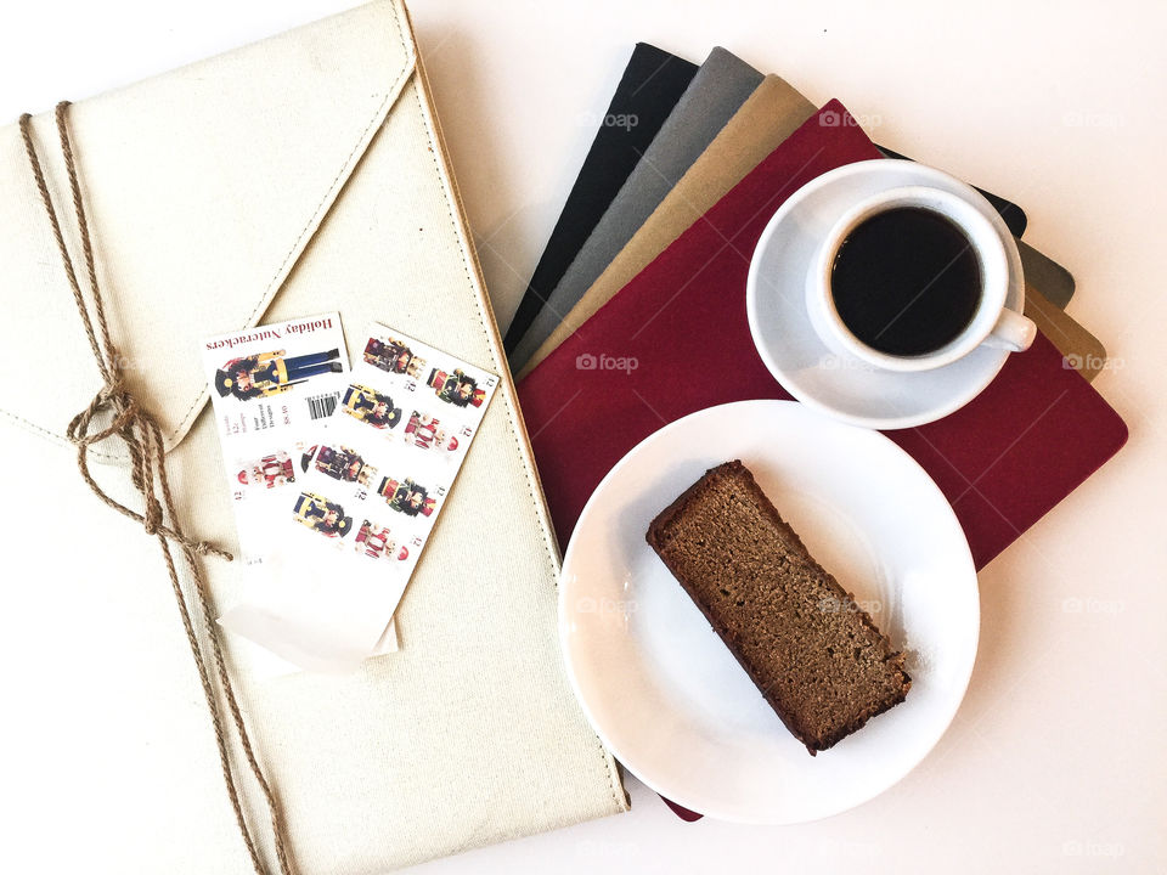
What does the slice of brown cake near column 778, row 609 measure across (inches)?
Approx. 2.1 in
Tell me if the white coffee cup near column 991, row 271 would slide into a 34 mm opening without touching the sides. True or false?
False
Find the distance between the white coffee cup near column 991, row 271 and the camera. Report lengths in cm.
Approx. 39.9 cm
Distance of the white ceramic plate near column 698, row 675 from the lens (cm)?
Approx. 44.8 cm
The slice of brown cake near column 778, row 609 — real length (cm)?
Approx. 12.5 cm
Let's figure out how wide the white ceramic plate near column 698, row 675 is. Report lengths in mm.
Approx. 181 mm
